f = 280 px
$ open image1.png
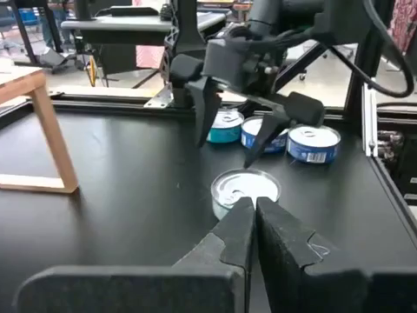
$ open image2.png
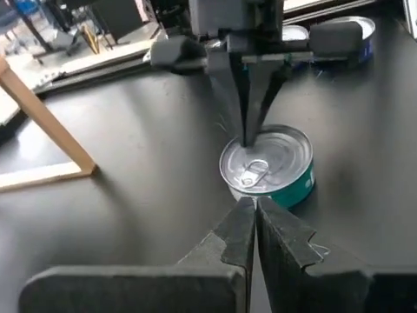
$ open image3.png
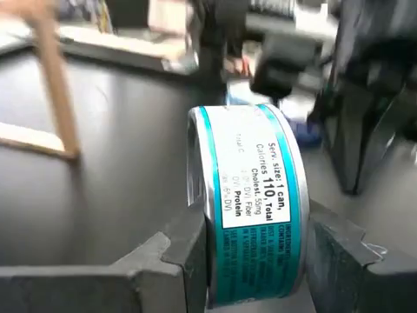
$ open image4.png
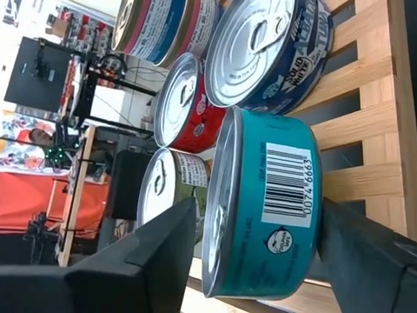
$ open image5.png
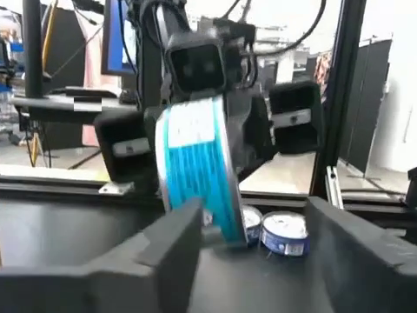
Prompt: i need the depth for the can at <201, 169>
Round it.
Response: 5 in

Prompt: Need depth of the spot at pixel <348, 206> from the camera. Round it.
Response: 23 in

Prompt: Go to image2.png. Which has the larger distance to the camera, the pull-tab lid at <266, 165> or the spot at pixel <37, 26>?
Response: The spot at pixel <37, 26>

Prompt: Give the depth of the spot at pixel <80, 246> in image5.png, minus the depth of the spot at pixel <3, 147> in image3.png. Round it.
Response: 3 in

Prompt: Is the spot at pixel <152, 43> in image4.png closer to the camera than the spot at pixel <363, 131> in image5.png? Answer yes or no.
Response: Yes

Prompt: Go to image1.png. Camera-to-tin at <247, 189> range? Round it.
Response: 14 in

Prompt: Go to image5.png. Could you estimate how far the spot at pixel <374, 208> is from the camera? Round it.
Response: 23 in

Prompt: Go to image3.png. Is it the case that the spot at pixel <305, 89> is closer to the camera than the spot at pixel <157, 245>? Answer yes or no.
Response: No

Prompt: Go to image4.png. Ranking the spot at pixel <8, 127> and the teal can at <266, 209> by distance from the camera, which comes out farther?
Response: The spot at pixel <8, 127>

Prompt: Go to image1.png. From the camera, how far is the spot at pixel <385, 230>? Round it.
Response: 13 in

